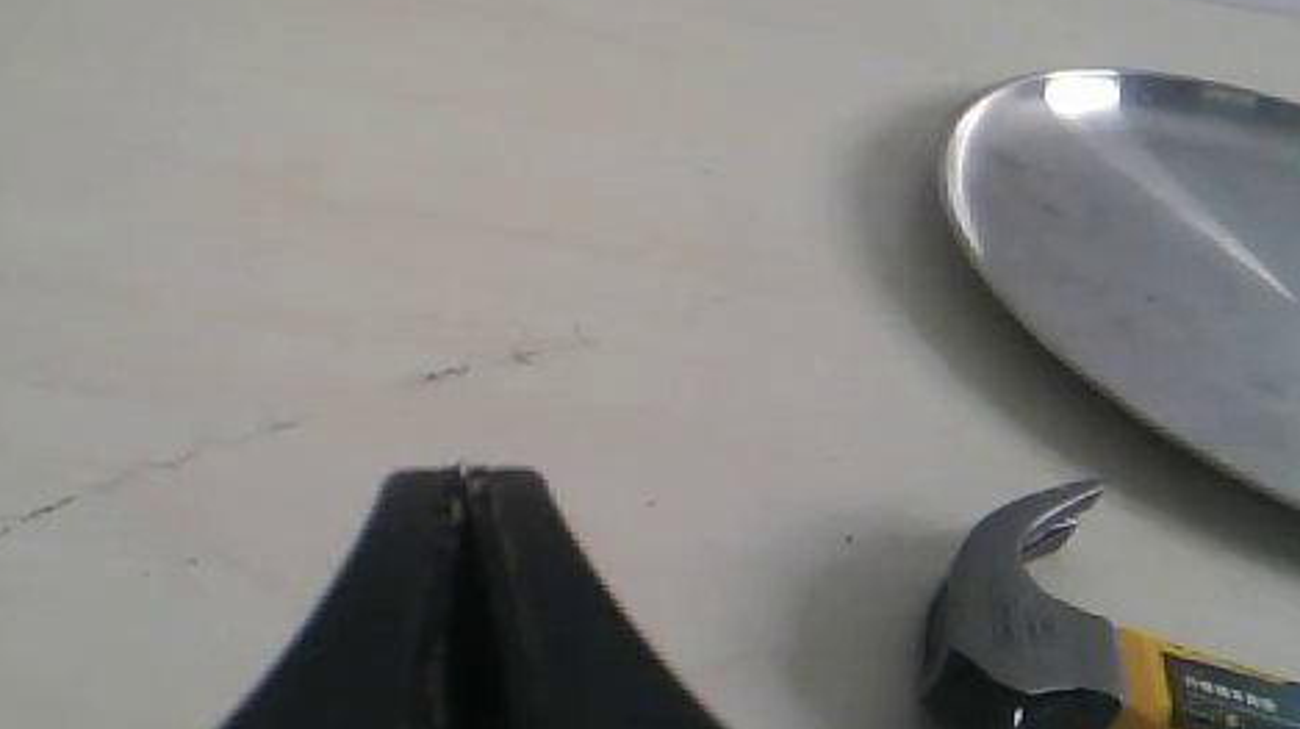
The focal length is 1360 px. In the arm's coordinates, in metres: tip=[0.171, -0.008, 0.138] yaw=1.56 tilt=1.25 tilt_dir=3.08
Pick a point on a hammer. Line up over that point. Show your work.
Hammer: pixel (1018, 661)
Spot straight below the gripper: below the image
Gap right in the image ≈ 0.142 m
Gap up in the image ≈ 0.095 m
Image right, in the arm's axes = (cos(yaw), sin(yaw)) = (cos(1.56), sin(1.56)) = (0.011, 1.000)
Image up, in the arm's axes = (-sin(yaw), cos(yaw)) = (-1.000, 0.011)
Move = gap right * image right + gap up * image up = 0.142 * (0.011, 1.000) + 0.095 * (-1.000, 0.011) = (-0.093, 0.143) m
Goal = tip + move = (0.171, -0.008) + (-0.093, 0.143) = (0.078, 0.135) m
Distance to move = sqrt((-0.093)^2 + 0.143^2) = 0.171 m
Lined up before the move (within 0.02 m)? 0.171 >= 0.02, so no
